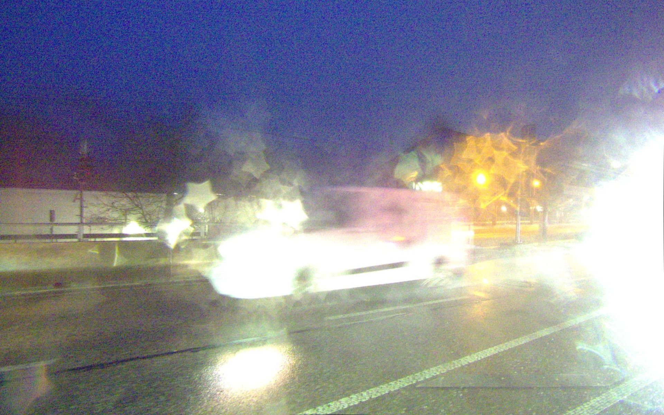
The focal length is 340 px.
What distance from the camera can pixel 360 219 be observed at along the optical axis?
5683 mm

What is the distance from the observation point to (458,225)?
6991 millimetres

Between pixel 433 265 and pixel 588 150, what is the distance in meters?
31.7

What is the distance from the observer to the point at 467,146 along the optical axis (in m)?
28.2

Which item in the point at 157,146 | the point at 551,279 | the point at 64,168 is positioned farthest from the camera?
the point at 157,146

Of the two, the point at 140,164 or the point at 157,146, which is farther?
the point at 140,164

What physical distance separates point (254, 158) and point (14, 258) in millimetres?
24004

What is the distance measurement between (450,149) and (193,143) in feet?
76.0

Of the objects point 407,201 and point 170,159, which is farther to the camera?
point 170,159

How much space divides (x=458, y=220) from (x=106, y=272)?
699 cm

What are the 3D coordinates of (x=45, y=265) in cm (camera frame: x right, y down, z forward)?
(-520, 96, 613)

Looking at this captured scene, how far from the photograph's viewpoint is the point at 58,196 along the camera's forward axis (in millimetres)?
37346

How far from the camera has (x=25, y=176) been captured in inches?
1372

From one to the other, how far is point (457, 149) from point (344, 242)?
26.0 metres

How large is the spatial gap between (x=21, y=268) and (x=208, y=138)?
28.4m

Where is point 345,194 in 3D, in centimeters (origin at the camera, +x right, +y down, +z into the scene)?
(20, -26, 600)

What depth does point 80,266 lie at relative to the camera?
6.41 meters

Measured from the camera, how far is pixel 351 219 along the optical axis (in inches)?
228

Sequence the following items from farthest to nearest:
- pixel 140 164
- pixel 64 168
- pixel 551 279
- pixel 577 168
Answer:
pixel 140 164 → pixel 577 168 → pixel 64 168 → pixel 551 279

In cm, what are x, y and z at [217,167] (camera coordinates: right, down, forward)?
(-1149, -396, 3327)

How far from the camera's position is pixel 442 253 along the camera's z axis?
22.2 ft

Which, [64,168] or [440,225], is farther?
[64,168]

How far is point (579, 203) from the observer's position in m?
60.6
